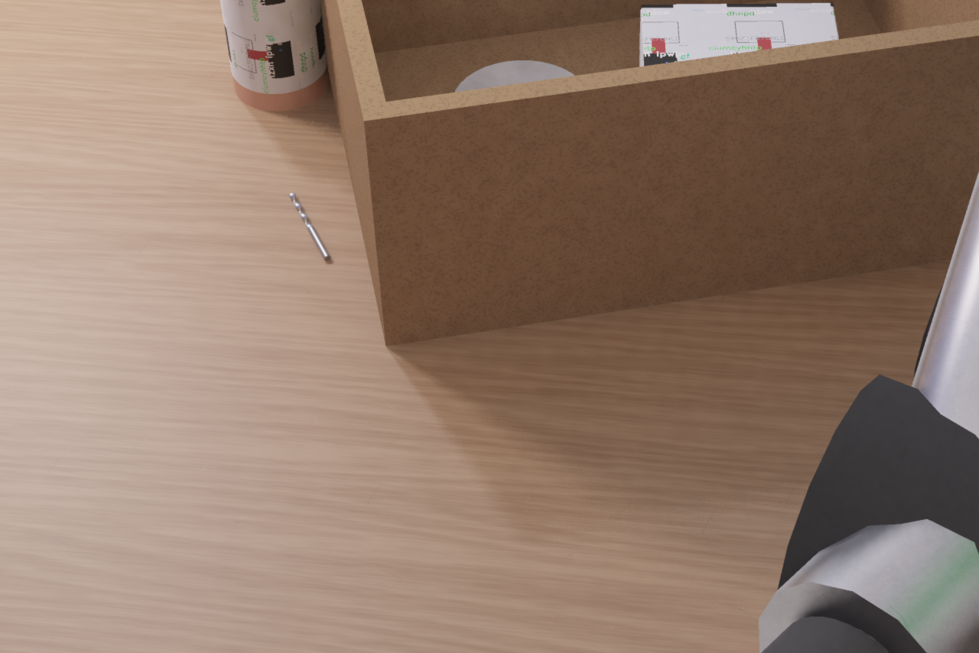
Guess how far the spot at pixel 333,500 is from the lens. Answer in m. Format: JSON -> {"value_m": 1.032}
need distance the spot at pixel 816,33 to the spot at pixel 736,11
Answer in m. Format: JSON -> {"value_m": 0.056}
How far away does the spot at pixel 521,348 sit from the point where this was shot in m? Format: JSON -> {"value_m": 1.111}
